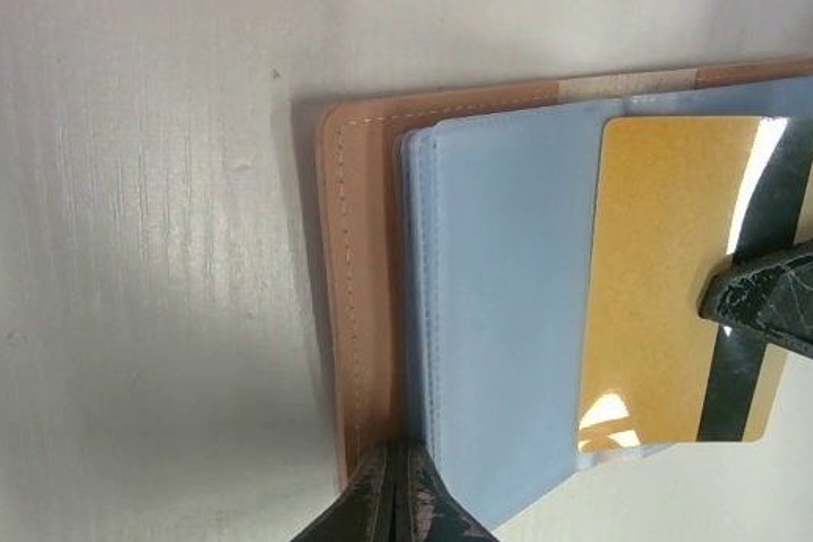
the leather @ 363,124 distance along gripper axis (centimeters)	3
